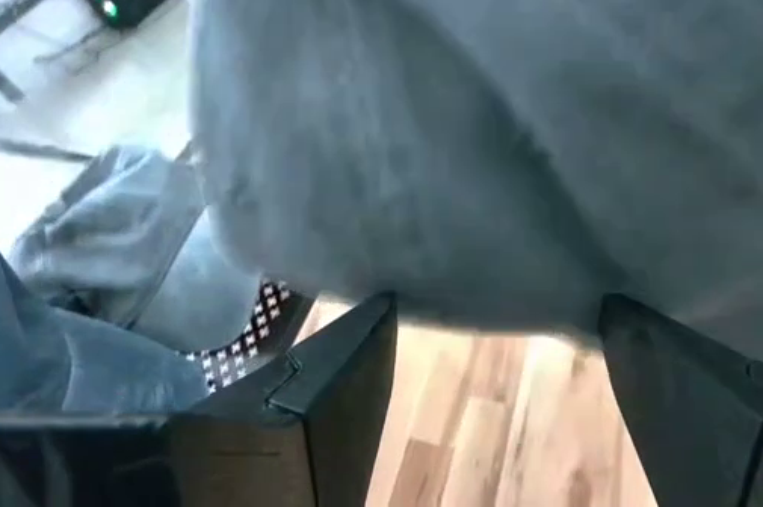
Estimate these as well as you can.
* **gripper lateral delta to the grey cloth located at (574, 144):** right by 0.012 meters
